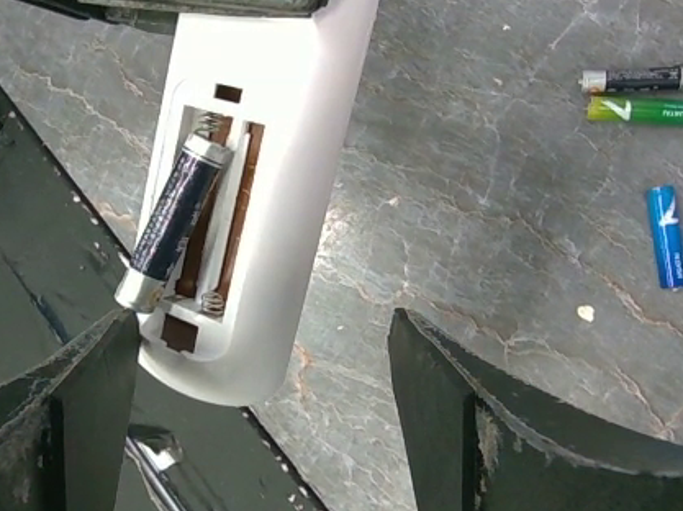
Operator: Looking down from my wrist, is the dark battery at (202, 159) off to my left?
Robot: Yes
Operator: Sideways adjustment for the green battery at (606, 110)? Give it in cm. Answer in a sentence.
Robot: Measured left/right from the fingertips, the green battery at (606, 110) sits 14.8 cm right.
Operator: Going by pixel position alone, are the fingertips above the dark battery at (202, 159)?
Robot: No.
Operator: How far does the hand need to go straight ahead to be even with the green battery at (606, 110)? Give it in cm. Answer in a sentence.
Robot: In the pointing direction, the distance still to close between the jaws and the green battery at (606, 110) is 13.4 cm.
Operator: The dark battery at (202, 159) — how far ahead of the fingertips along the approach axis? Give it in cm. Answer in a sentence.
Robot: Counting only the direction the gripper points, the dark battery at (202, 159) is ahead of the jaw tips by 2.3 cm.
